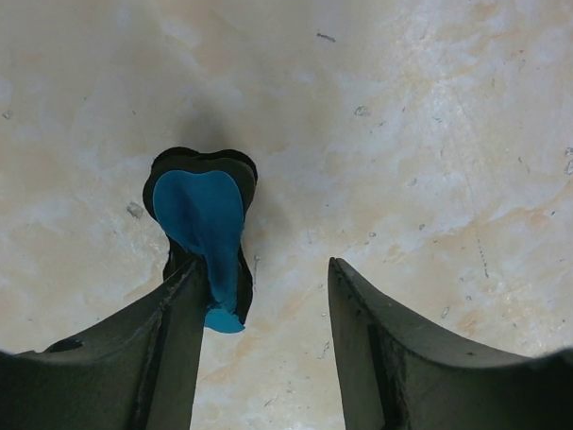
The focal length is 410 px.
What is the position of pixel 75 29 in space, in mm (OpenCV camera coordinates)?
(-79, -69, 148)

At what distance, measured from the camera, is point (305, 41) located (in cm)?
15.4

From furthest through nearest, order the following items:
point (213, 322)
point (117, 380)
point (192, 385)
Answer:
point (213, 322) → point (192, 385) → point (117, 380)

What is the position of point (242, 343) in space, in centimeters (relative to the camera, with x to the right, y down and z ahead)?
(-2.3, 6.5, 20.4)

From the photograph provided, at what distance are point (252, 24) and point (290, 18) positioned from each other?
0.014m

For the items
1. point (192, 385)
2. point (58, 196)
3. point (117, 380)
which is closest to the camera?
point (117, 380)

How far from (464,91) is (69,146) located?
161mm

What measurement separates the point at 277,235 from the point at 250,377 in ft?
0.271

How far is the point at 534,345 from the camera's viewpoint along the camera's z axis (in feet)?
0.698

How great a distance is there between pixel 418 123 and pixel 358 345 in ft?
0.343

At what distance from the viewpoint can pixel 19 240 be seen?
0.178 meters

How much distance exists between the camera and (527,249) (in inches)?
7.54

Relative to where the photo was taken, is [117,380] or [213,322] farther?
[213,322]

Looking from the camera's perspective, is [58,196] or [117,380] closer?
[117,380]

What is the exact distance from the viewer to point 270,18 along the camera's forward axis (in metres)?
0.150

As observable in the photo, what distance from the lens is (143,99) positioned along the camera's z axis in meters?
0.158

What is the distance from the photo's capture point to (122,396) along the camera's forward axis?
0.202ft

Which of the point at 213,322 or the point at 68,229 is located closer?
the point at 213,322

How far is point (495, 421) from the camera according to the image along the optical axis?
4.6 cm

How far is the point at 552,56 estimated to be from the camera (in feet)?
0.526

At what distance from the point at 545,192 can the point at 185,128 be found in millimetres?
156

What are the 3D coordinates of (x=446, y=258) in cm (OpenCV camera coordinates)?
(7.4, 2.0, 19.1)
